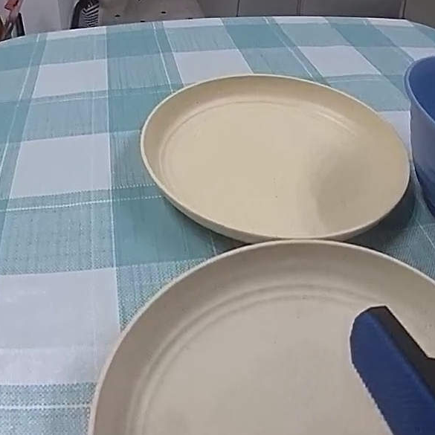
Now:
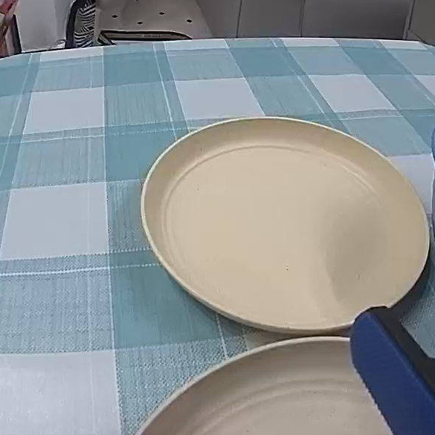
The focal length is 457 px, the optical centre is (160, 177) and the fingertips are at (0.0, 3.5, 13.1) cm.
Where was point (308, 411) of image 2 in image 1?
[297, 313]
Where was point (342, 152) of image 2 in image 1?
[328, 103]
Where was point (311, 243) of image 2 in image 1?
[298, 177]
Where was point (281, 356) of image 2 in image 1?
[268, 255]
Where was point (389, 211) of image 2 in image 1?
[372, 150]
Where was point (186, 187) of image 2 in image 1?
[183, 133]
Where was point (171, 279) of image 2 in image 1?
[169, 206]
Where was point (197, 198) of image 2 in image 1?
[193, 141]
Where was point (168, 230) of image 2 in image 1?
[165, 167]
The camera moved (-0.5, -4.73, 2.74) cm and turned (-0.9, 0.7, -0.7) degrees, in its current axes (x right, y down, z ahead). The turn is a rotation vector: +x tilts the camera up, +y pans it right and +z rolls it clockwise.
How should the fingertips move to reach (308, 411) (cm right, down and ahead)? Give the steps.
Same point in image 1: (297, 313)
Lens distortion: too large to triangulate
Estimated depth ~ 19.7 cm
Right of the camera ~ 7.4 cm
Down from the camera ~ 11.6 cm
Offset = (right, down, depth) - fingertips = (7.4, 11.6, 19.7) - (0.0, 3.5, 13.1) = (7.4, 8.1, 6.6) cm
Between the fingers? no
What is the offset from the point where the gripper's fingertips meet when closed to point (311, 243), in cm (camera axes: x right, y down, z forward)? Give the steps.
Same point in image 1: (298, 177)
Lens distortion: small
With the camera's turn undone = (298, 177) rotated by (0.9, -0.7, 0.7) degrees = (292, 171)
Disparity in y = 171 - 243 = -72 px
Pixels from centre = 171 - 177 = -6 px
Depth = (focal length * move down - pixels from centre * move ahead) / disparity = (457 * (-4.73) - (-6) * 2.74) / (-72) = (-2161.61 - (-16.44)) / (-72) = -2145.17 / (-72) = 29.8 cm
Right of the camera ~ 10.2 cm
Down from the camera ~ 4.5 cm
Offset = (right, down, depth) - fingertips = (10.2, 4.5, 29.8) - (0.0, 3.5, 13.1) = (10.2, 1.0, 16.7) cm
Between the fingers? no
